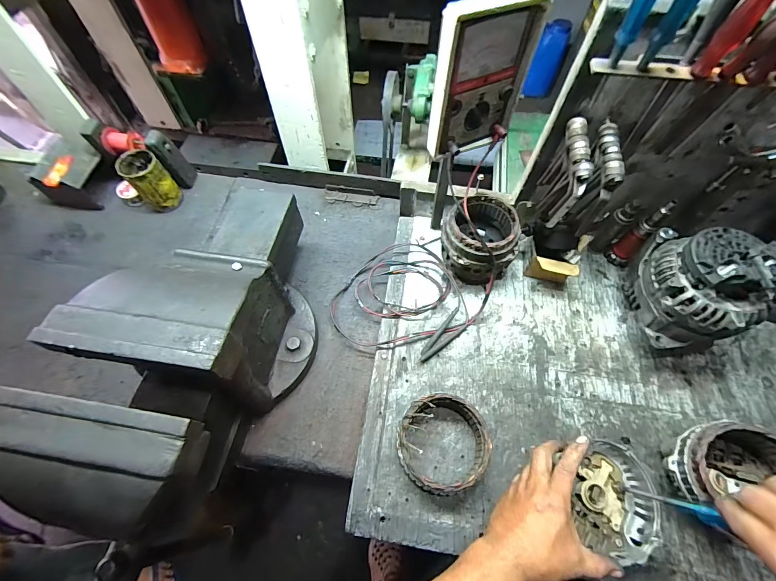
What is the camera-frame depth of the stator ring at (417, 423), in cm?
50.5
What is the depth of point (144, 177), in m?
0.72
